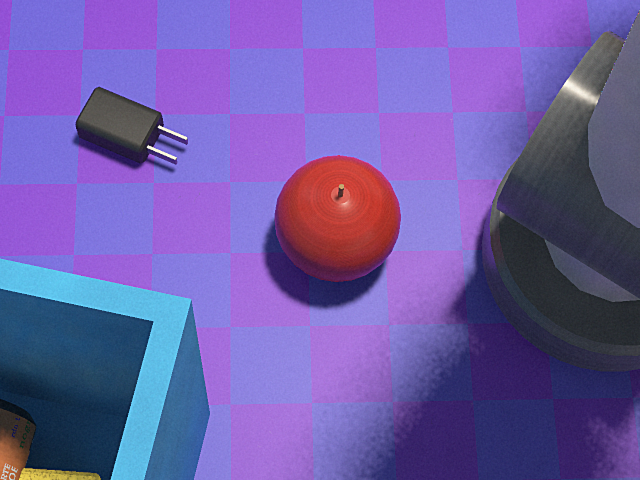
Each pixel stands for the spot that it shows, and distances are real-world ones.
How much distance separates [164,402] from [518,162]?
19.3 centimetres

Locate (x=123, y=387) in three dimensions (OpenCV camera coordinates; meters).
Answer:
(-0.088, 0.066, 0.601)

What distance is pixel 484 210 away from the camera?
27.80 inches

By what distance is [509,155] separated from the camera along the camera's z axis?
0.719 m

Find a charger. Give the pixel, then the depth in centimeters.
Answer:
(123,126), 69.7 centimeters

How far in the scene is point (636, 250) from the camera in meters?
0.573

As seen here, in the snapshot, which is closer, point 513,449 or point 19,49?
point 513,449

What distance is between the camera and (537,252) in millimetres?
661

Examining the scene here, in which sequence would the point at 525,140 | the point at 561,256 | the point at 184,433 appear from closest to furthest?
the point at 184,433, the point at 561,256, the point at 525,140

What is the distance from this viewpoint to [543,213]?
591mm

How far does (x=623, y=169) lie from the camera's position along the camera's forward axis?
0.535 m

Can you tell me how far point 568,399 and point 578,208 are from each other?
13.2cm

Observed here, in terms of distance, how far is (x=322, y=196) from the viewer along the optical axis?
25.34 inches

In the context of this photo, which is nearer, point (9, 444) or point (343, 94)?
point (9, 444)

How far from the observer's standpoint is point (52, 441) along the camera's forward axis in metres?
0.650

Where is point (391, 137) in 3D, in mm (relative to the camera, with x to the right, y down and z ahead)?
(38, -55, 720)

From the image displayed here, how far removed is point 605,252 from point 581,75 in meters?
0.077

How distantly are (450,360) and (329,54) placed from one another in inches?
7.24
